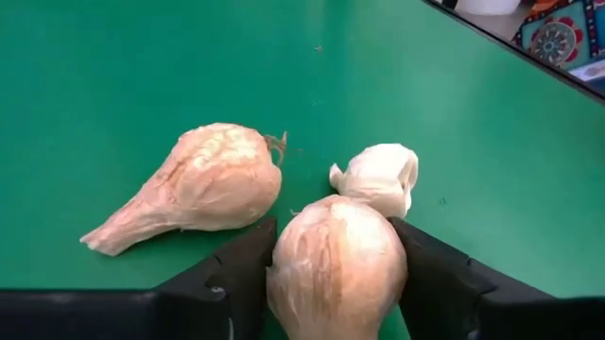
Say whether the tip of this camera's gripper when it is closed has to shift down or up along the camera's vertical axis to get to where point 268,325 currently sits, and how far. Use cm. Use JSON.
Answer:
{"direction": "down", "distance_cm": 3.2}

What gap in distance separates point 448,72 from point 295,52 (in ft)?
0.370

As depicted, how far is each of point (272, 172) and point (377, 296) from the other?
0.174ft

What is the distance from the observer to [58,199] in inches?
4.99

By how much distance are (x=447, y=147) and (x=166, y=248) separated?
0.149 metres

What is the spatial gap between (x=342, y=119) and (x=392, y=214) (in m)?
0.080

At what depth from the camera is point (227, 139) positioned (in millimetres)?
107

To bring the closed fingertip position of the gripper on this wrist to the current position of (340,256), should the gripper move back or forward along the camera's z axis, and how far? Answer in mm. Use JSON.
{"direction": "back", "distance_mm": 30}

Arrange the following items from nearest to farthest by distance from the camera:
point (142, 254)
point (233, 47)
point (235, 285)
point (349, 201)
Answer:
point (235, 285) → point (349, 201) → point (142, 254) → point (233, 47)

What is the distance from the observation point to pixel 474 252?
0.420 ft

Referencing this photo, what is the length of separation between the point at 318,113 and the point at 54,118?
5.46 inches

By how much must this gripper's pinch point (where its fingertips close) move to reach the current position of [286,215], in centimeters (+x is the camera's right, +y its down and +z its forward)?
(-1.8, -0.1, 2.2)

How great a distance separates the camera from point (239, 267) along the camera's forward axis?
6.8 centimetres

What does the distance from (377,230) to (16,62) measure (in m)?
0.234

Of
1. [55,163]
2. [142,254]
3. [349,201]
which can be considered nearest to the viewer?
[349,201]

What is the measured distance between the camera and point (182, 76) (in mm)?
189

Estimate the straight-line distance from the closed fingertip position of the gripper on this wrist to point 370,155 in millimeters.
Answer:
32

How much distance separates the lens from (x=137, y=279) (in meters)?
0.109

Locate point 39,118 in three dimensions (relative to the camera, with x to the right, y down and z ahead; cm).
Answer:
(-13.7, -2.8, 15.5)

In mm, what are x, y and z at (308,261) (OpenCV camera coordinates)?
(1, 23, 81)

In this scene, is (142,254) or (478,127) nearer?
(142,254)

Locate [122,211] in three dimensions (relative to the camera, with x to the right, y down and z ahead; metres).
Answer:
(-0.067, 0.014, 0.112)

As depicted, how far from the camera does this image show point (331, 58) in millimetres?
219

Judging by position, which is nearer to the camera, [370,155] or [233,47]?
[370,155]

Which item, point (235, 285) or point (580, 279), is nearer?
point (235, 285)

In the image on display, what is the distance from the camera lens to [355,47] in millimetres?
232

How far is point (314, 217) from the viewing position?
0.291ft
